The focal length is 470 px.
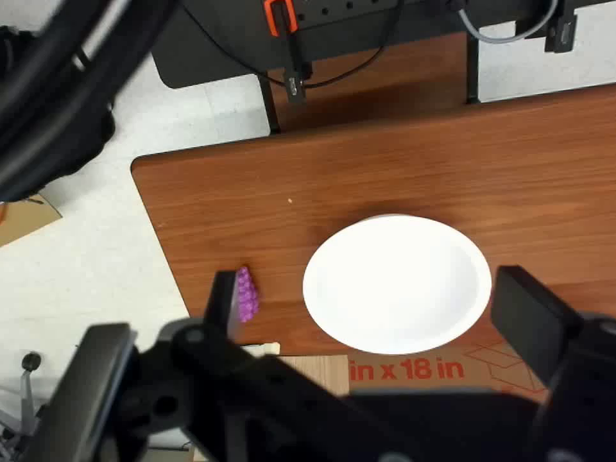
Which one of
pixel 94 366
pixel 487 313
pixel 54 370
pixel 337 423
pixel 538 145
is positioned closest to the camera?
pixel 337 423

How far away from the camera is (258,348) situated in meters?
0.726

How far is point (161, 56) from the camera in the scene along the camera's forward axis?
0.522 m

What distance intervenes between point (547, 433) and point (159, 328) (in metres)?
1.876

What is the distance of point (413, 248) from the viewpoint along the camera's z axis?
1.931ft

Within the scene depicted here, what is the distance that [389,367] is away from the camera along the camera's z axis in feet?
2.265

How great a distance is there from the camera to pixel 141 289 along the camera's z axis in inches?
66.73

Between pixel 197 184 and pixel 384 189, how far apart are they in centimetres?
22.6

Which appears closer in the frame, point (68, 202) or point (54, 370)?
point (68, 202)

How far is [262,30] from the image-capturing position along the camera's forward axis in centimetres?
49.8

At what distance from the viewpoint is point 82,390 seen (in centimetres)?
9.2

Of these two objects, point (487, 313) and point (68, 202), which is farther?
point (68, 202)

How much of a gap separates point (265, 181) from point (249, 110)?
2.511 ft

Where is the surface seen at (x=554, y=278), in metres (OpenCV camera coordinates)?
(0.315, 0.060, 0.617)

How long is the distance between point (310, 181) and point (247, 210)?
90 millimetres

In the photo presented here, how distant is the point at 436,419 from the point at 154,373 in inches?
2.47

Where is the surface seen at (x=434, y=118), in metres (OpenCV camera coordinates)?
(0.136, -0.122, 0.516)

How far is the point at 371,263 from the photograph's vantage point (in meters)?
0.609

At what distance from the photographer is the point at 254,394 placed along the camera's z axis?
0.086m

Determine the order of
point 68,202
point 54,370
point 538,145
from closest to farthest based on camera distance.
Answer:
1. point 538,145
2. point 68,202
3. point 54,370

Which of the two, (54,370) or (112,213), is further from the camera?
(54,370)

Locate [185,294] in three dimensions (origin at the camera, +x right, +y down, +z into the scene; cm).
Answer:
(-17.9, 9.4, 68.1)

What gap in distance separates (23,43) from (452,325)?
3.979 feet
